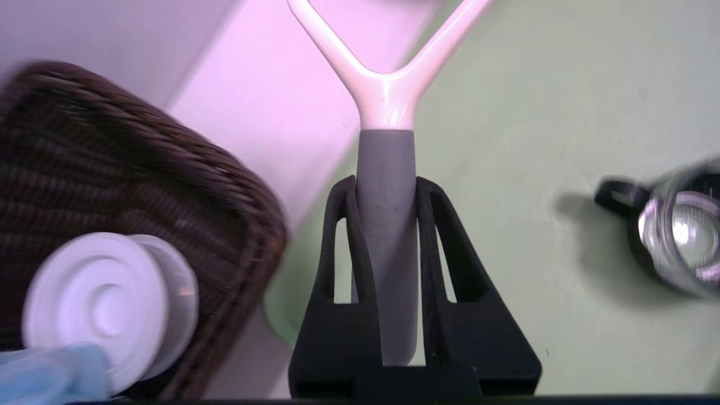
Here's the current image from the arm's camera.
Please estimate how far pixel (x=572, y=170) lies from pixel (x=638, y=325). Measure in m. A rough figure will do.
about 0.10 metres
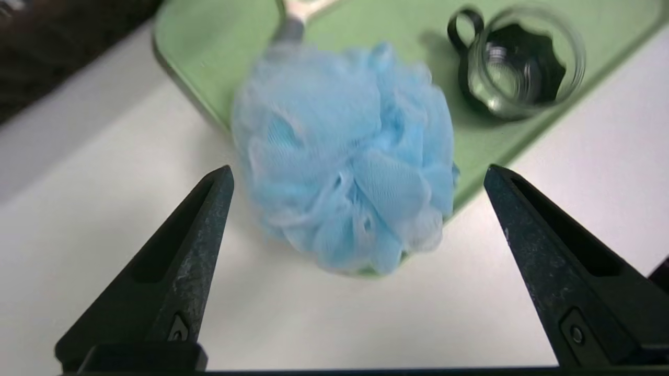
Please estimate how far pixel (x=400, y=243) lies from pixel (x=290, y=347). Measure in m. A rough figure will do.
about 0.13 metres
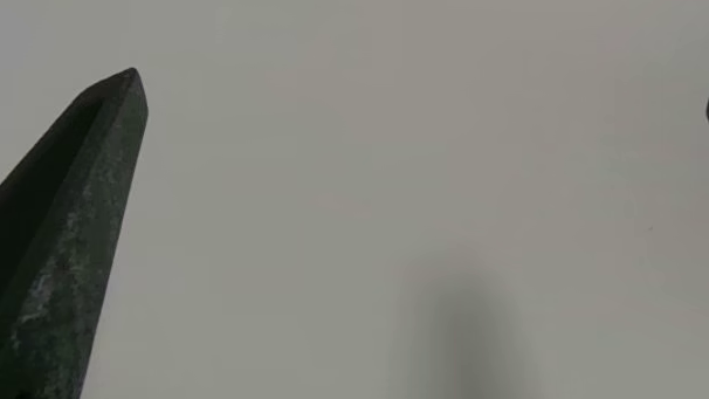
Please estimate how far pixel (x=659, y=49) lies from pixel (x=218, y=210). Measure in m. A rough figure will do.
about 0.15 metres
